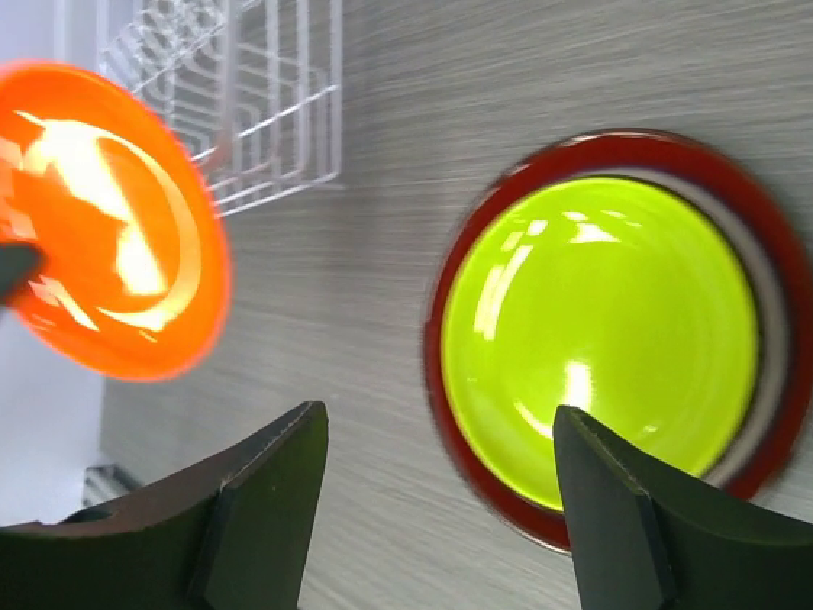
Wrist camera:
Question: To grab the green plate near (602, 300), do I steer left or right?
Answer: right

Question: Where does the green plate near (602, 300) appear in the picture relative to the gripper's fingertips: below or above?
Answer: above

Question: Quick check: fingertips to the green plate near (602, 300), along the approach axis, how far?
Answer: 10.5 centimetres

